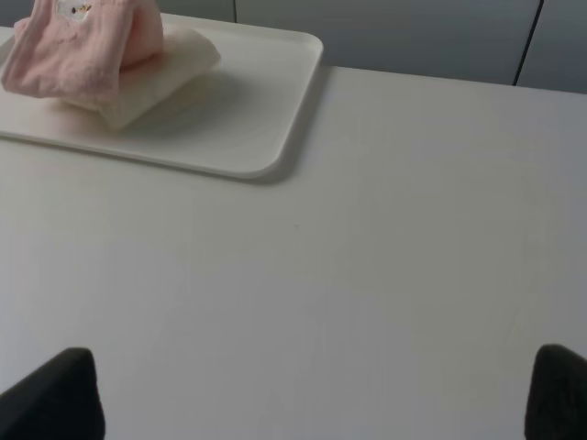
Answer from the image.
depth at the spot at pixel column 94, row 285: 442 mm
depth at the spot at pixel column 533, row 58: 707 mm
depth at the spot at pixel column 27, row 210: 497 mm
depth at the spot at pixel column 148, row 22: 562 mm
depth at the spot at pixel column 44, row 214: 494 mm
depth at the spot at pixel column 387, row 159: 552 mm
